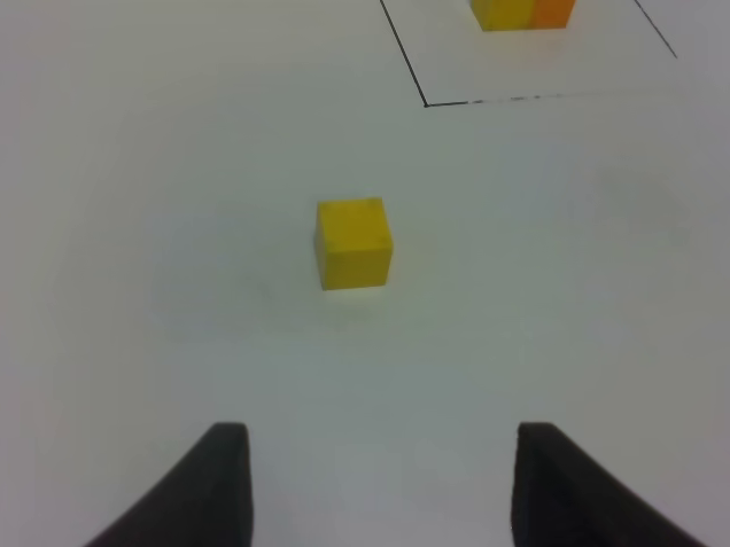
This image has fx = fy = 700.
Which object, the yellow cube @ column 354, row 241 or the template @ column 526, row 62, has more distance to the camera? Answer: The template
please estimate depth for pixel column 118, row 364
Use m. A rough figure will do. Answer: Approx. 0.37 metres
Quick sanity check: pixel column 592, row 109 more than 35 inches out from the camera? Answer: No
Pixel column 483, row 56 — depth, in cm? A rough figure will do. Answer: Approx. 55 centimetres
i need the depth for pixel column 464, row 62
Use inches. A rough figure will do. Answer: Approx. 21 inches
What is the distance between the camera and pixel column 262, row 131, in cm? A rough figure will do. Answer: Approx. 49 centimetres
